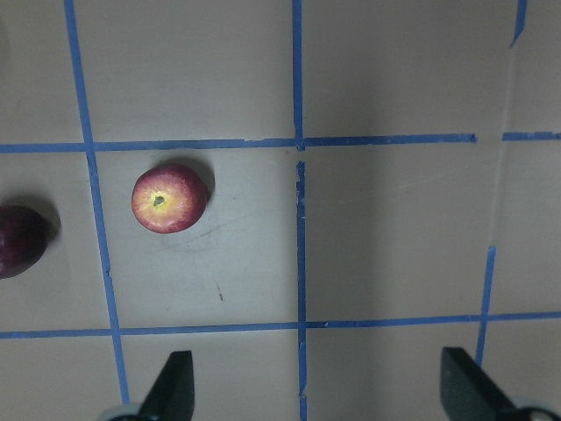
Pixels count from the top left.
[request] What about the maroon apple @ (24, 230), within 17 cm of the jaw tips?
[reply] nope
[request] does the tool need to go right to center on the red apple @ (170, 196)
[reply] nope
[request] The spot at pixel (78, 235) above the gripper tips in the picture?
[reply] yep
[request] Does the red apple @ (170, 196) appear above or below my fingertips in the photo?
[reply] above
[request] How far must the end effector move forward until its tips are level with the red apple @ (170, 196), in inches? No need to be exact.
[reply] 10 in
